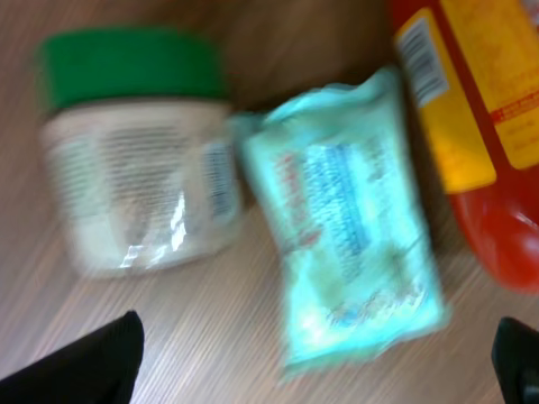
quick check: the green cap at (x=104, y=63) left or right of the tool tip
Left

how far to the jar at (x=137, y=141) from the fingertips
0.086 m

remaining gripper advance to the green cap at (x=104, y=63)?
0.058 m

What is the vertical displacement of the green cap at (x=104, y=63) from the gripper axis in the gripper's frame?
0.063 m up

